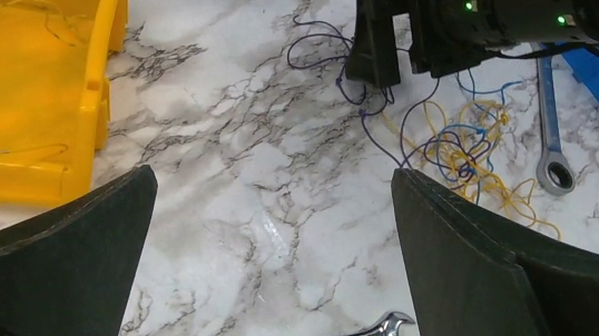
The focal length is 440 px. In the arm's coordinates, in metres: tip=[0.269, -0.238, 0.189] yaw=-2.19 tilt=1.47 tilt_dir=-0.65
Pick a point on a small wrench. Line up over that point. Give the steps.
Small wrench: at (384, 335)
Going straight down, the gripper lands at: (209, 294)
Gap right in the picture: about 0.123 m
Gap up in the picture: about -0.021 m
Picture right, in the arm's axes = (cos(yaw), sin(yaw)) = (cos(-2.19), sin(-2.19)) = (-0.580, -0.814)
Picture up, in the arm's axes = (-sin(yaw), cos(yaw)) = (0.814, -0.580)
Move = gap right * picture right + gap up * picture up = 0.123 * (-0.580, -0.814) + (-0.021) * (0.814, -0.580) = (-0.088, -0.088) m
Goal = tip + move = (0.269, -0.238) + (-0.088, -0.088) = (0.181, -0.326) m
Length of the move = sqrt((-0.088)^2 + (-0.088)^2) = 0.124 m
Already lined up (within 0.02 m)? 0.124 >= 0.02, so no
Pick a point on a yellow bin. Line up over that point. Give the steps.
Yellow bin: at (32, 10)
Going straight down, the gripper lands at: (209, 294)
Gap right in the picture: about -0.162 m
Gap up in the picture: about 0.200 m
Picture right, in the arm's axes = (cos(yaw), sin(yaw)) = (cos(-2.19), sin(-2.19)) = (-0.580, -0.814)
Picture up, in the arm's axes = (-sin(yaw), cos(yaw)) = (0.814, -0.580)
Move = gap right * picture right + gap up * picture up = -0.162 * (-0.580, -0.814) + 0.200 * (0.814, -0.580) = (0.257, 0.016) m
Goal = tip + move = (0.269, -0.238) + (0.257, 0.016) = (0.526, -0.222) m
Length of the move = sqrt(0.257^2 + 0.016^2) = 0.257 m
Already lined up (within 0.02 m)? 0.257 >= 0.02, so no
